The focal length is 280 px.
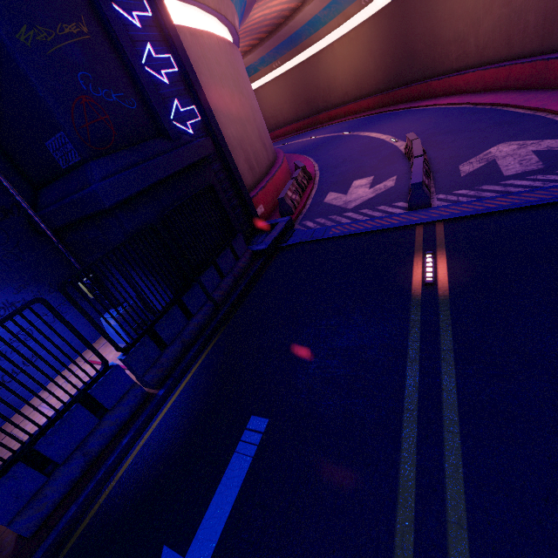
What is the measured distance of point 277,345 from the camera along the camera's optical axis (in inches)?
236

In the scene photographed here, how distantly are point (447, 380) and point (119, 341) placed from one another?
792 cm

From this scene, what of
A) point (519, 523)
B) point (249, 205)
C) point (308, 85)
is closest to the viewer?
point (519, 523)

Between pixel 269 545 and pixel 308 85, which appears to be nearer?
pixel 269 545

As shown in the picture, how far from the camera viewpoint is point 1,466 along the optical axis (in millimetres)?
4191

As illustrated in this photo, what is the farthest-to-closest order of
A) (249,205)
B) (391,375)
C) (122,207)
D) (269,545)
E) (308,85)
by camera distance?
(308,85)
(249,205)
(122,207)
(391,375)
(269,545)

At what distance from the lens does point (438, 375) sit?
4172 millimetres

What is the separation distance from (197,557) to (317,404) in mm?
2416

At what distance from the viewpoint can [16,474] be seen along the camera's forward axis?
4227mm

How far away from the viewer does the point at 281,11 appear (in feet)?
95.2

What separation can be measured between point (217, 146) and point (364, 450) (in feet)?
33.3

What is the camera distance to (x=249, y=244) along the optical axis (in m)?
11.0

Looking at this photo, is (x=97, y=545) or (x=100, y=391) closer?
(x=97, y=545)

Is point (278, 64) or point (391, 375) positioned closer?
point (391, 375)

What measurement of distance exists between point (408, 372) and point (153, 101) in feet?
30.0

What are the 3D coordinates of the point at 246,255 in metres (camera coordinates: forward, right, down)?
(9.36, -1.10, -0.80)

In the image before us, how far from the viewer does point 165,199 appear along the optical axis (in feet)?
25.2

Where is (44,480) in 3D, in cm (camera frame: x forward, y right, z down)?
(450, -379, 325)

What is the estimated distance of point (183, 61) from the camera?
8.83 meters

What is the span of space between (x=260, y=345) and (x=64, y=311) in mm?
6433

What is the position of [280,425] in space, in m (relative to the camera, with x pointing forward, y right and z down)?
(4.47, 0.02, 2.34)

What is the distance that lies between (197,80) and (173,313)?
790 cm

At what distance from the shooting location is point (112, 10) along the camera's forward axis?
696 cm
